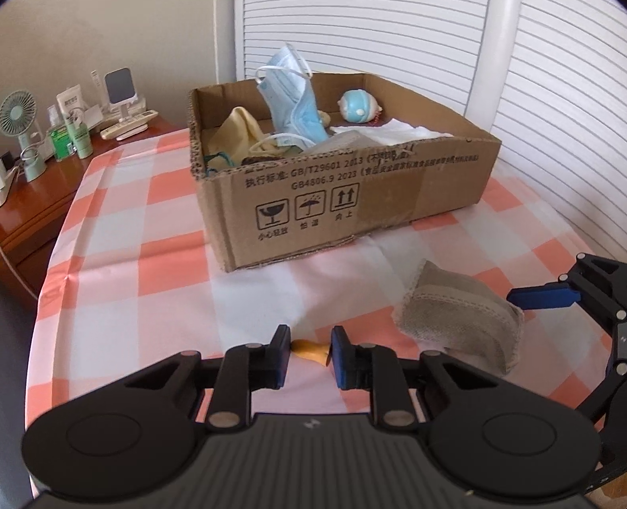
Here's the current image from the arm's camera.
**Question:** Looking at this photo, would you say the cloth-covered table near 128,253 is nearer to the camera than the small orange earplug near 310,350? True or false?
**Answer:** False

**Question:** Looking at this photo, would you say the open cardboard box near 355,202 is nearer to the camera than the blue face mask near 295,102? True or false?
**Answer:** True

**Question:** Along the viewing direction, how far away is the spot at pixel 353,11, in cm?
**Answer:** 46.5cm

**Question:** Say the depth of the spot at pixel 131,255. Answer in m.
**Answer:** 0.206m

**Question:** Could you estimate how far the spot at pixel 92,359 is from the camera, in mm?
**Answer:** 143mm

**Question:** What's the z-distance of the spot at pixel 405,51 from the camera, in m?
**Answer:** 0.449m

